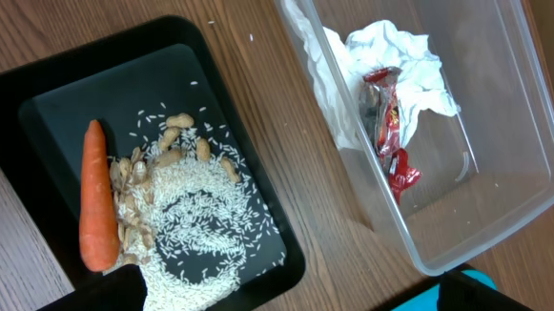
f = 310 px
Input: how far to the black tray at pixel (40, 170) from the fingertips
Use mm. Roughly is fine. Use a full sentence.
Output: The distance from the fingertips to the black tray at pixel (40, 170) is 290 mm.
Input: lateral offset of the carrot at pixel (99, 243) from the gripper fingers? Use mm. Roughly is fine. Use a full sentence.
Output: The off-center distance of the carrot at pixel (99, 243) from the gripper centerline is 169 mm to the left.
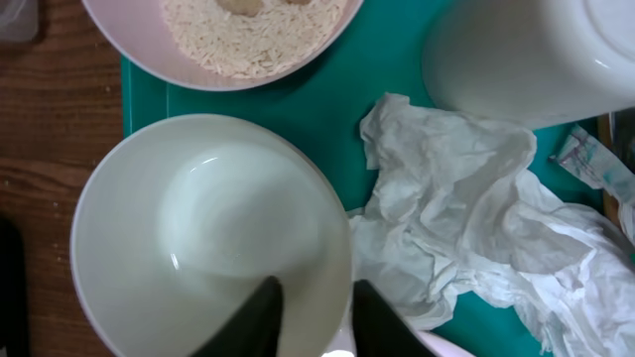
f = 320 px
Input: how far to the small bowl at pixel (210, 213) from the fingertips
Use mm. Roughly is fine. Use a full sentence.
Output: The distance from the fingertips to the small bowl at pixel (210, 213) is 82 mm.
